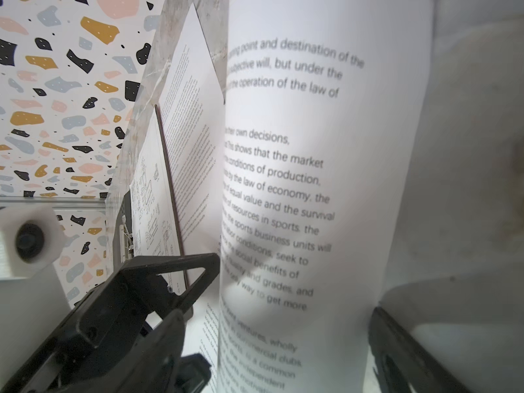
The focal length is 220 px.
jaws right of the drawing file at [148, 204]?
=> Yes.
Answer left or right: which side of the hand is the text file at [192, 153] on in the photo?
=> Left.
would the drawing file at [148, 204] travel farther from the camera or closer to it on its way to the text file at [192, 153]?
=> Closer.
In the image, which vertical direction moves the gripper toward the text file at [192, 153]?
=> Up.
